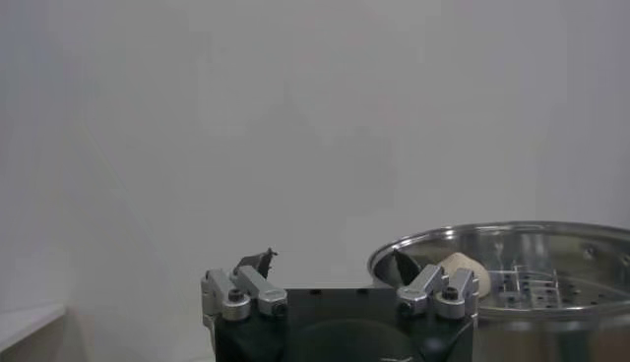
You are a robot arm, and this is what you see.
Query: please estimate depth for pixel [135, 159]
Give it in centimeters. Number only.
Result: 63.8
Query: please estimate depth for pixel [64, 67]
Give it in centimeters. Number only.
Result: 61.2
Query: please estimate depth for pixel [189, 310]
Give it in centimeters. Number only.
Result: 68.0
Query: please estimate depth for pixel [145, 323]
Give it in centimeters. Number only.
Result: 67.8
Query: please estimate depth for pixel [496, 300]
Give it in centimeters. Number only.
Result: 40.0
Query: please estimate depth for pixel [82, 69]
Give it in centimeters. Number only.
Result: 61.4
